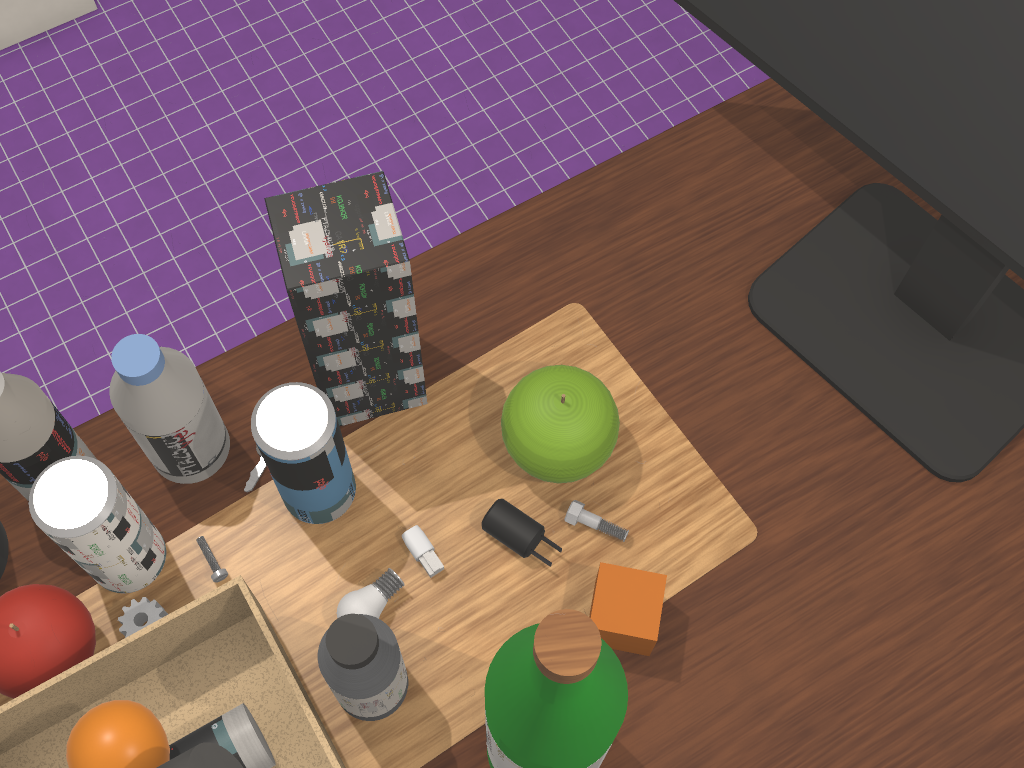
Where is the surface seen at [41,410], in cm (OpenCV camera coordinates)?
(-29.9, 1.7, 79.1)

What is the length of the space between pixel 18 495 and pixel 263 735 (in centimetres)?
25.5

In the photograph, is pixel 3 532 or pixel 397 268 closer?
pixel 397 268

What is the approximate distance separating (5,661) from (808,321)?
61.3cm

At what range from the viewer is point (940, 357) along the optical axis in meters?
0.941

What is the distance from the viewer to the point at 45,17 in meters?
2.187

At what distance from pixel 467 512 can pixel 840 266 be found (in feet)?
1.153

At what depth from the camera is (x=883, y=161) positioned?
0.856 metres

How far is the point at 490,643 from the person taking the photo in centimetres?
85.5

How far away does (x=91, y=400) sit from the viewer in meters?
1.917

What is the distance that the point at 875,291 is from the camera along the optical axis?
0.964m

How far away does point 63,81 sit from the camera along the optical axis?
7.120 feet

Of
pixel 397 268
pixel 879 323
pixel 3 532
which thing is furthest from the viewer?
pixel 879 323

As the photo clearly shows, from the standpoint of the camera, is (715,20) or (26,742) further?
(715,20)

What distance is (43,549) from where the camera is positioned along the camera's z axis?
88.0 cm

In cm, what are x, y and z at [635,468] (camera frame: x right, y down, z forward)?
(9.0, 6.2, 91.0)

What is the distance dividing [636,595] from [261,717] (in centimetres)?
26.3

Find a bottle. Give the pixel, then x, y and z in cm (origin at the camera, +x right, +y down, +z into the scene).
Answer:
(167, 410), at (-22.2, 1.7, 80.2)
